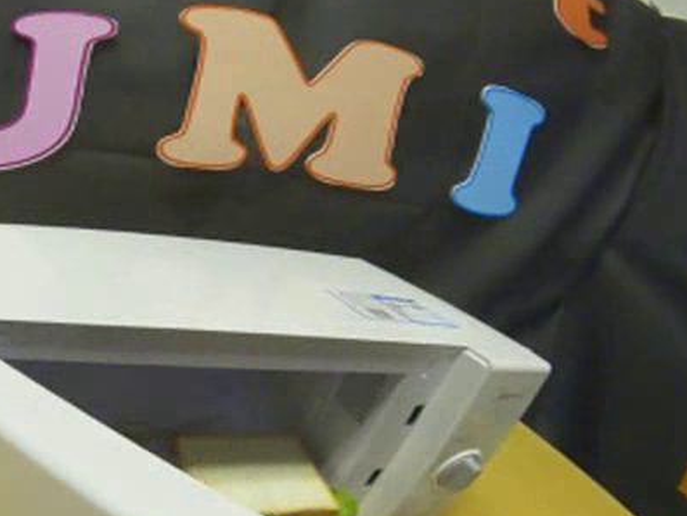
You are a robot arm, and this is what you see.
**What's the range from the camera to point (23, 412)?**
160 mm

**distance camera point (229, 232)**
712 mm

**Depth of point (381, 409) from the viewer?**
394 mm

